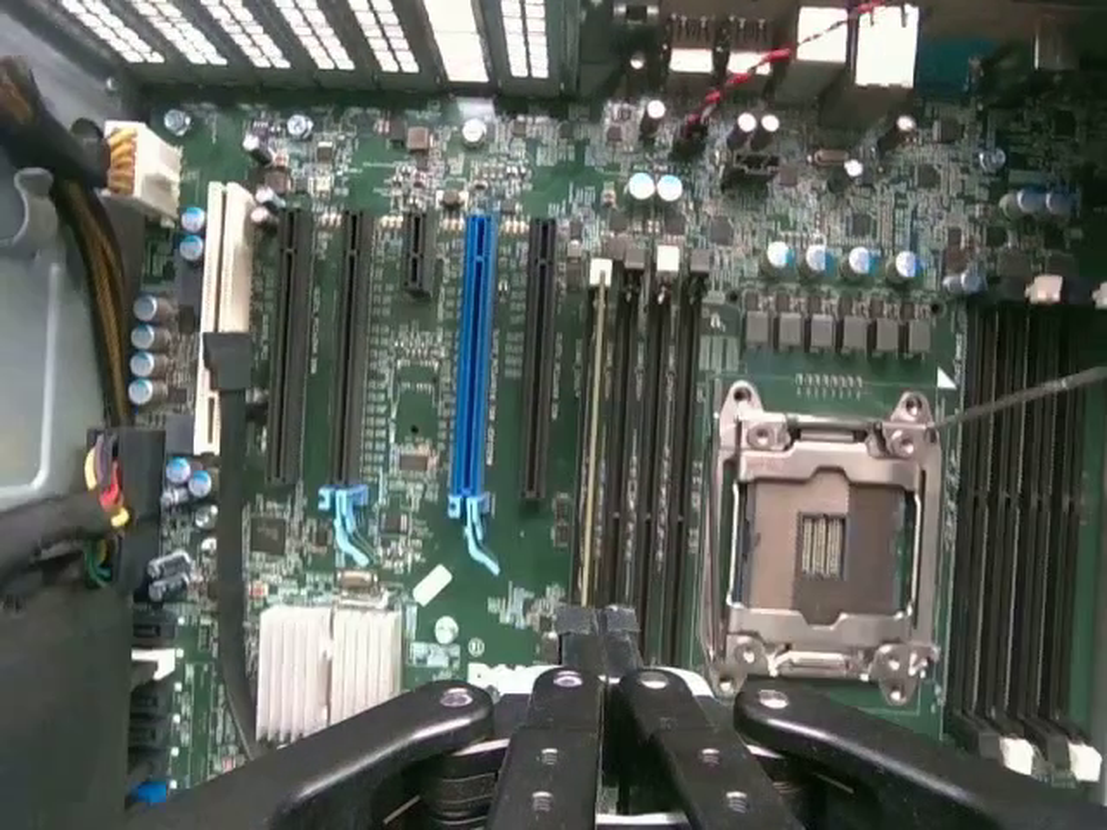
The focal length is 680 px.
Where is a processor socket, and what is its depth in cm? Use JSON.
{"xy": [824, 502], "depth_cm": 22.0}
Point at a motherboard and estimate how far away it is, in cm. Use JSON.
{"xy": [578, 358], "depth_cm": 22.5}
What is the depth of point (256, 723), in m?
0.219
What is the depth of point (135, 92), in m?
0.227
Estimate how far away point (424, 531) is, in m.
0.226
